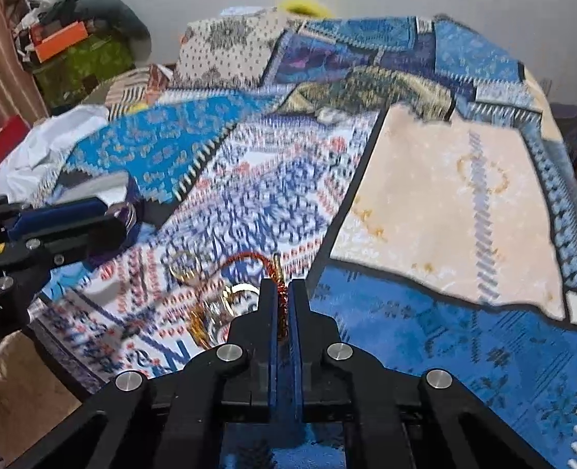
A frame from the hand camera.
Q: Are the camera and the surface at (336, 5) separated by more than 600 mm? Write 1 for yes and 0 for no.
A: 1
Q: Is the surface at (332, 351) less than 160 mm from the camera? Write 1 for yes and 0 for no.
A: 1
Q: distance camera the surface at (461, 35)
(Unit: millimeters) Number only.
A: 538
